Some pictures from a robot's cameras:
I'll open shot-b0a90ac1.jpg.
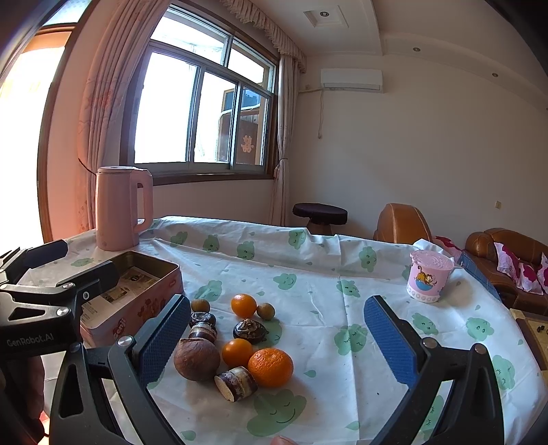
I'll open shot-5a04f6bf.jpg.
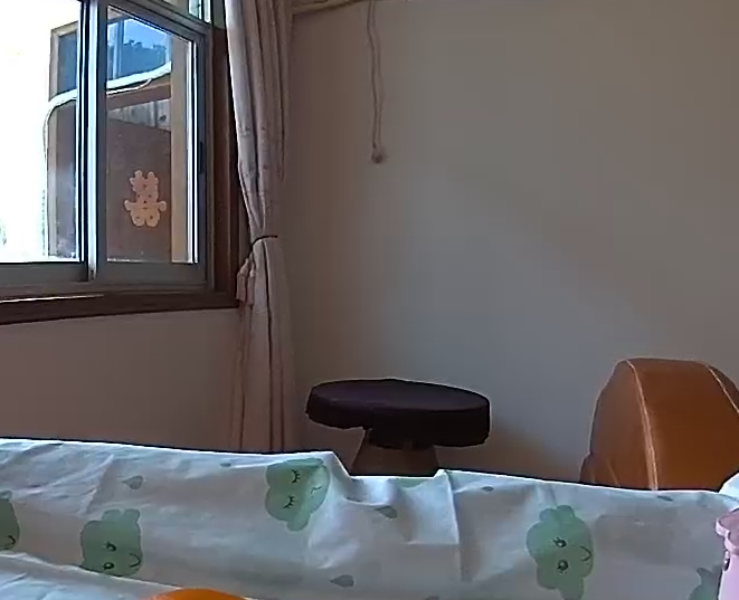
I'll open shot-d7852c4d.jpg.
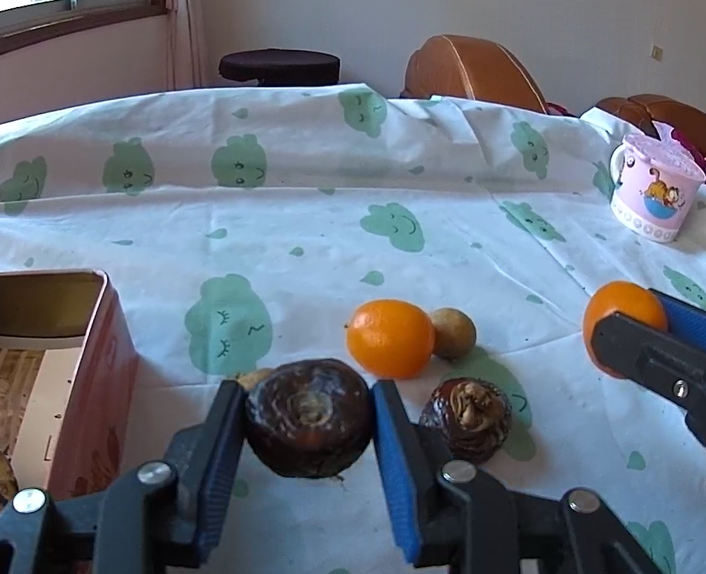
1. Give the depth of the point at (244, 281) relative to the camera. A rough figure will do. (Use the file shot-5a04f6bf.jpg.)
246 cm.
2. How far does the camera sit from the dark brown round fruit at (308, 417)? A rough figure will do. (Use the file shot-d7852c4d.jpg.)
11 cm.
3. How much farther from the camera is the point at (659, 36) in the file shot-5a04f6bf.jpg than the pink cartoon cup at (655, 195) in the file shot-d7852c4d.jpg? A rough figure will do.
197 cm.
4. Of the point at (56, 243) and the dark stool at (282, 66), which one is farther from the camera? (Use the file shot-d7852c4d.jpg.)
The dark stool at (282, 66).
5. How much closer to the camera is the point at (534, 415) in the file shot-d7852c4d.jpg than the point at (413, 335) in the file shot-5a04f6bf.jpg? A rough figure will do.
241 cm.
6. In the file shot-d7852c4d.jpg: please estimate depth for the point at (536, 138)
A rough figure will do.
40 cm.
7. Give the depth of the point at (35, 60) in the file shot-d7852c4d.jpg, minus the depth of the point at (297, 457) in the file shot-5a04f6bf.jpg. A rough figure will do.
51 cm.
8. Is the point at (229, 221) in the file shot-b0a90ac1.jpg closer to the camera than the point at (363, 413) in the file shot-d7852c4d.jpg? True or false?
False.
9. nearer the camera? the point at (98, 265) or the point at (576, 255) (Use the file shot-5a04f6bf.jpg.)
The point at (98, 265).
